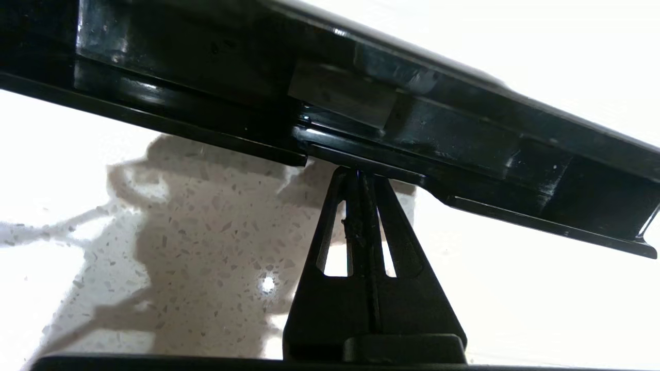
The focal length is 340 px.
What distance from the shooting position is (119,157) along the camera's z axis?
13.6cm

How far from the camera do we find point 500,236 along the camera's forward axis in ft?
0.59

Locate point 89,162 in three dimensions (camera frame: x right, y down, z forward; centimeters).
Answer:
(-9.8, -1.2, 13.4)

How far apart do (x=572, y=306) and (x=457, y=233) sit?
0.10m

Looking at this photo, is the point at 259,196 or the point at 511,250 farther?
the point at 511,250

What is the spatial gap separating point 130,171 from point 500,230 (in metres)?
0.18

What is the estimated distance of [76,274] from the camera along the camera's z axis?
15.0cm

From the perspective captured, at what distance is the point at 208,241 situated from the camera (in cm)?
15.4

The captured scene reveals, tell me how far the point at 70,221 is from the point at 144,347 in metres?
0.07

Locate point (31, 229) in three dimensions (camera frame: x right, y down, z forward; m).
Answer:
(-0.127, 0.016, 0.140)

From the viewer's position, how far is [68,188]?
0.14m

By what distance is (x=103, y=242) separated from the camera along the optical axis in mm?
147

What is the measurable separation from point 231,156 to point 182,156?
0.066 feet

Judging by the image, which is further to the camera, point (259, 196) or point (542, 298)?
point (542, 298)

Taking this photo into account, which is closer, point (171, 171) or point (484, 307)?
point (171, 171)

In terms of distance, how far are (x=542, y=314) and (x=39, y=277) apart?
270 mm

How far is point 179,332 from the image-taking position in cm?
16.9

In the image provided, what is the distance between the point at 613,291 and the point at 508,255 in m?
0.08

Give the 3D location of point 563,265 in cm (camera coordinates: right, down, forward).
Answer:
(13.5, 4.3, 19.4)

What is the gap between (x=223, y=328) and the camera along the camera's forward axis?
6.77 inches

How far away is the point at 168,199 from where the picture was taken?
14.5 centimetres
